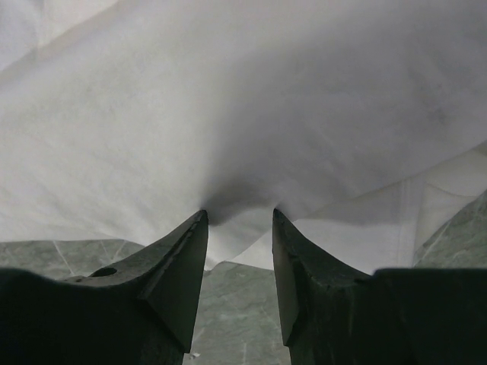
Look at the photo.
The Euclidean distance from the gripper fingertips to the white cloth near x=237, y=109 is 0.053 meters.
